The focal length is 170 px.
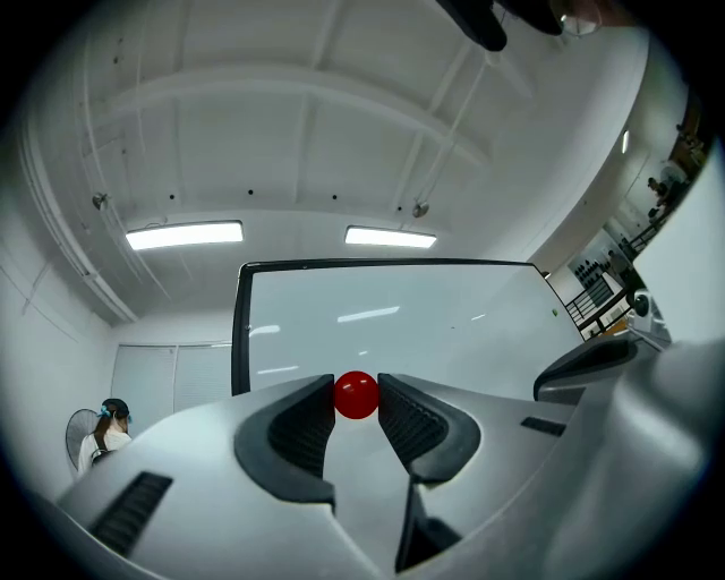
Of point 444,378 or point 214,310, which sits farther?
point 214,310

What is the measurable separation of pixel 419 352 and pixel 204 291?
9.259 ft

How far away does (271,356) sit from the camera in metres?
0.175

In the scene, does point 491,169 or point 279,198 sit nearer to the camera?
point 279,198

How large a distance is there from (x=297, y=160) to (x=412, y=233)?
1.551 meters

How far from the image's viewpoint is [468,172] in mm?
2237

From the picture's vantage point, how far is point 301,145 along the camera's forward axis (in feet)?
4.818

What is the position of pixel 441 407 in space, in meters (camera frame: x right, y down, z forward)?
(0.037, 0.055, 0.066)

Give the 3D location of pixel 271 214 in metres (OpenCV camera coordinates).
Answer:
(-1.099, -0.930, 1.857)

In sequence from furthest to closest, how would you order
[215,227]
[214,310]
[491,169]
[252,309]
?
[491,169], [214,310], [215,227], [252,309]

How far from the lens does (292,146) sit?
145.0 cm

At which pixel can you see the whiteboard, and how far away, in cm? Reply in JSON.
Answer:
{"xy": [431, 317], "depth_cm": 26.9}

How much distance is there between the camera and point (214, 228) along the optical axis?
3.526 feet

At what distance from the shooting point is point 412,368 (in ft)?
0.682

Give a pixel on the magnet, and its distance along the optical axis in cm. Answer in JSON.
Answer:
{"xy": [356, 394], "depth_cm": 9.1}

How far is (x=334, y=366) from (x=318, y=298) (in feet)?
0.318

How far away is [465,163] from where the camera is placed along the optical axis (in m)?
2.091

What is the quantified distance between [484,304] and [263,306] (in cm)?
42.3

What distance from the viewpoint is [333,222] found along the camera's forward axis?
2223 mm
